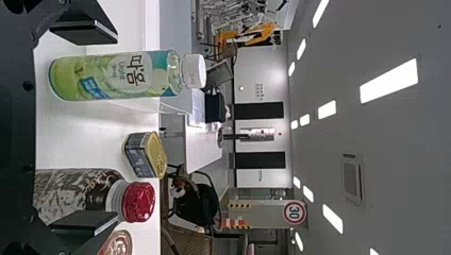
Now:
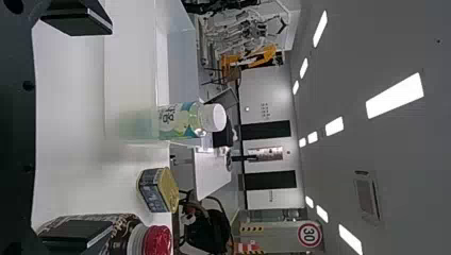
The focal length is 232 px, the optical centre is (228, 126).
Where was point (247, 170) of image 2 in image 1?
[238, 149]
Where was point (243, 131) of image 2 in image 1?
[236, 110]
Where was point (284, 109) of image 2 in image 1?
[278, 91]
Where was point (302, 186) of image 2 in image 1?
[291, 167]
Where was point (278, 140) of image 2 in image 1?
[270, 121]
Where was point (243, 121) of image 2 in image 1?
[236, 100]
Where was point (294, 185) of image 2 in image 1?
[283, 166]
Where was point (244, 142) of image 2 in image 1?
[236, 122]
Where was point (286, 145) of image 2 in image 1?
[278, 126]
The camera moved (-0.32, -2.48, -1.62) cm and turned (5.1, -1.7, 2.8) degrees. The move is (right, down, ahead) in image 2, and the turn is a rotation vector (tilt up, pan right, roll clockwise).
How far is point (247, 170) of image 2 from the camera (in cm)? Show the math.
Match in image 1: (238, 149)
Lens distortion: small
With the camera's turn undone = (238, 149) rotated by (-5.1, 1.7, -2.8) degrees = (247, 169)
Disparity in y = 169 - 170 = -1 px, too small to triangulate
Estimated depth: about 710.6 cm
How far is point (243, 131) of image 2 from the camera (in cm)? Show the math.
Match in image 1: (236, 110)
Lens distortion: small
With the camera's turn undone = (236, 110) rotated by (-5.1, 1.7, -2.8) degrees = (243, 130)
Disparity in y = 130 - 131 = -1 px, too small to triangulate
Estimated depth: about 713.7 cm
